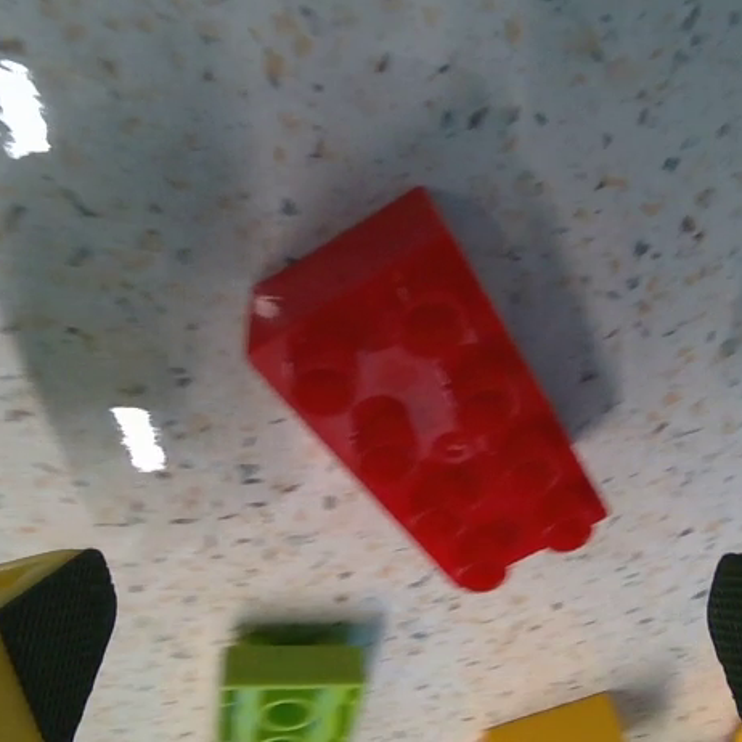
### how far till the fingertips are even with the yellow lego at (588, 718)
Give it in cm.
~4.6 centimetres

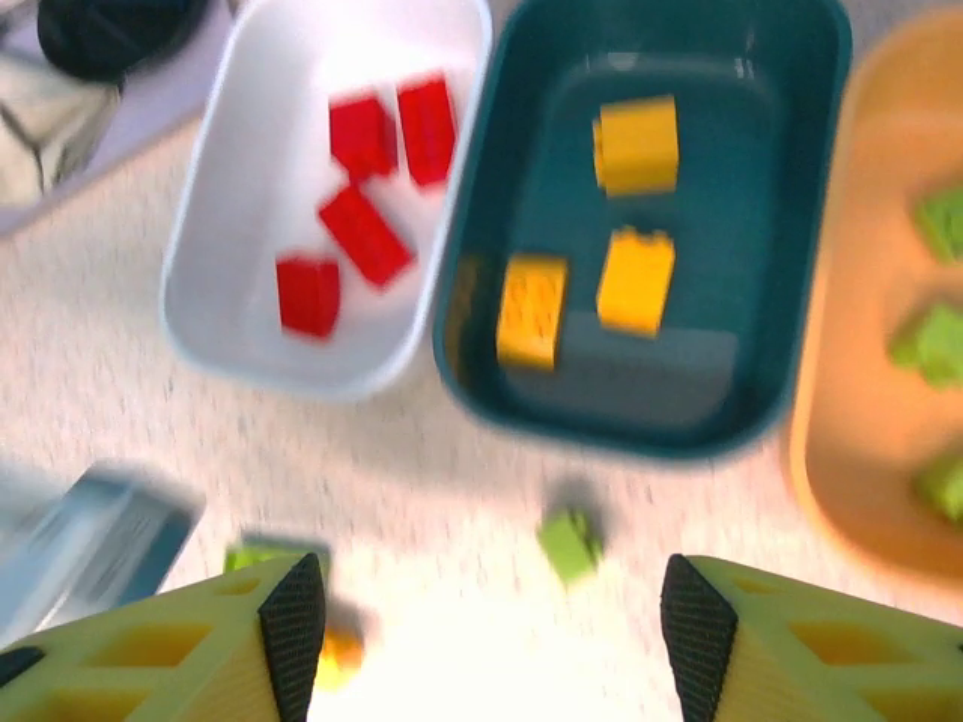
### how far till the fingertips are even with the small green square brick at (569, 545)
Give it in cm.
~15.2 centimetres

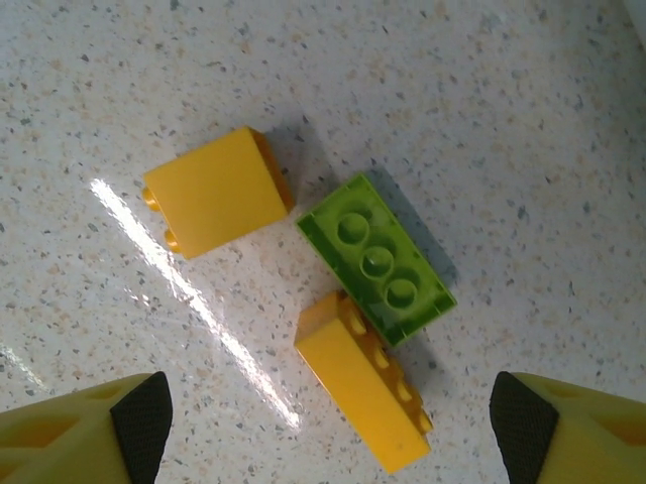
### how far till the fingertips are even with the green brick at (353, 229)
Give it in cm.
~6.9 centimetres

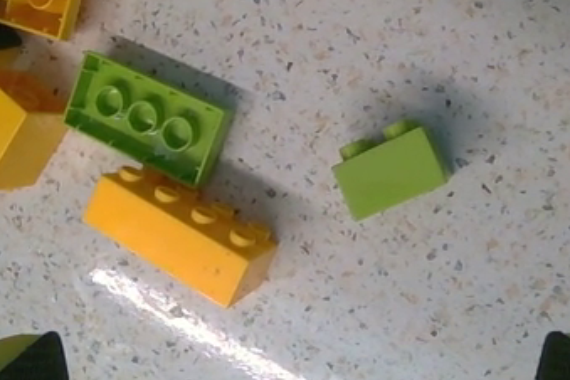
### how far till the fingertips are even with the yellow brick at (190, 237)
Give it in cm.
~11.5 centimetres

